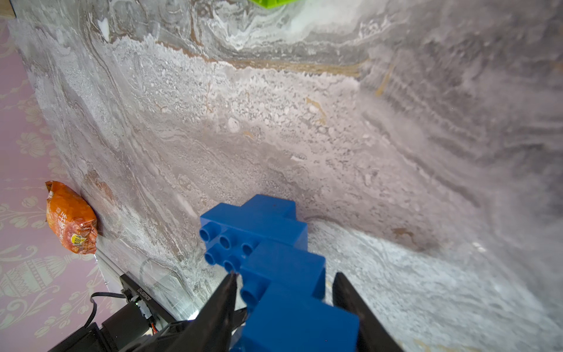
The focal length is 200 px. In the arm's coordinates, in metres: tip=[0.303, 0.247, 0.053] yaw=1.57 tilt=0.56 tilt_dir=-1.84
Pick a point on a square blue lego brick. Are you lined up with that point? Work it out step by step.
Square blue lego brick: at (292, 323)
Spot straight below the gripper: (317, 235)
Error right in the picture ≈ 0.017 m (as if seen from straight overhead; perspective puts the point's pixel left of the landing spot)
Error up in the picture ≈ 0.014 m (as if seen from straight overhead; perspective puts the point's pixel below the landing spot)
Picture right, in the arm's axes = (cos(yaw), sin(yaw)) = (cos(1.57), sin(1.57)) = (0.001, 1.000)
Picture up, in the arm's axes = (-sin(yaw), cos(yaw)) = (-1.000, 0.001)
Move = error right × picture right + error up × picture up = 0.017 × (0.001, 1.000) + 0.014 × (-1.000, 0.001) = (-0.014, 0.017) m
New position = tip + move = (0.303, 0.247) + (-0.014, 0.017) = (0.289, 0.264) m
Length of the move = √((-0.014)² + 0.017²) = 0.022 m
Lined up (within 0.02 m)? 0.022 ≥ 0.02, so no
